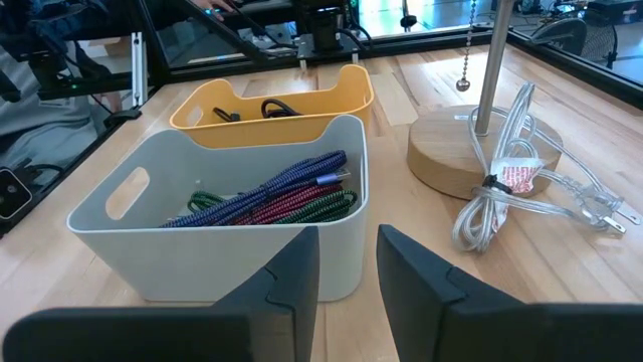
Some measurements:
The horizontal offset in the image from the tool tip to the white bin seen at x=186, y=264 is 9.6 cm to the left.
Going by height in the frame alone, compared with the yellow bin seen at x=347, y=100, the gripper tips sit lower.
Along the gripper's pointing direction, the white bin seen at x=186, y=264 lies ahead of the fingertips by 8.0 cm.
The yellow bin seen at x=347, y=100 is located 32.4 cm from the end effector's fingertips.
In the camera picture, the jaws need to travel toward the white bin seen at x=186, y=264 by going down.
